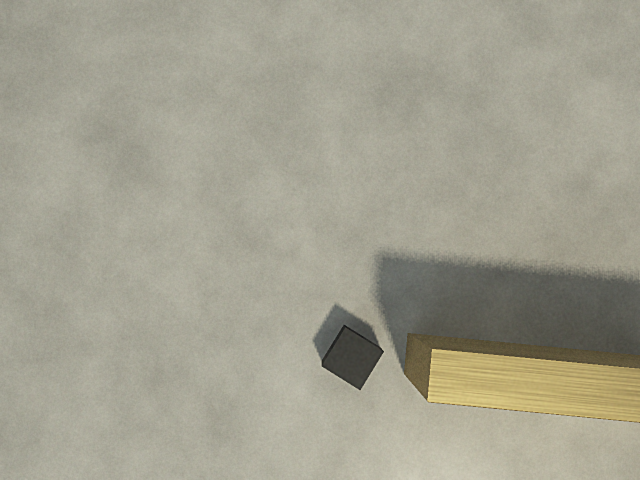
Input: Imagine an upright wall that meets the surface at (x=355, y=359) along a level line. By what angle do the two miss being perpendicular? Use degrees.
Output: 0
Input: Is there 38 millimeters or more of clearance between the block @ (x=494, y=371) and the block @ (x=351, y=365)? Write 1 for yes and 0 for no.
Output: 0
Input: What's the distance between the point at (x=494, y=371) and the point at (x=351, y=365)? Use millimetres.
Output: 107
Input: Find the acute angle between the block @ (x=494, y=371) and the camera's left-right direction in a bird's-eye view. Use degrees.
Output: 5
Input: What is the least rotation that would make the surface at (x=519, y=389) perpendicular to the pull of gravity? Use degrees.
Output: 0
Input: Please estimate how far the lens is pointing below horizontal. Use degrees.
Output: 87
